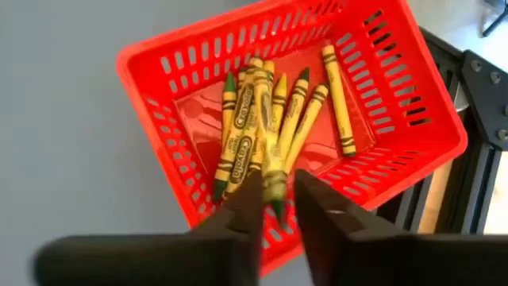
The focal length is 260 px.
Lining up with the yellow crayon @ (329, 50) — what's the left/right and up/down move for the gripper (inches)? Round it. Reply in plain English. Move 2 in right and 2 in up to align with the yellow crayon @ (329, 50).
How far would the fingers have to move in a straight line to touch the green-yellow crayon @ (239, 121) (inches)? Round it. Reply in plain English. 2 in away.
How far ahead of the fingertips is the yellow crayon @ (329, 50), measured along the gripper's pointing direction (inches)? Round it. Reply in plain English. Still 4 in.
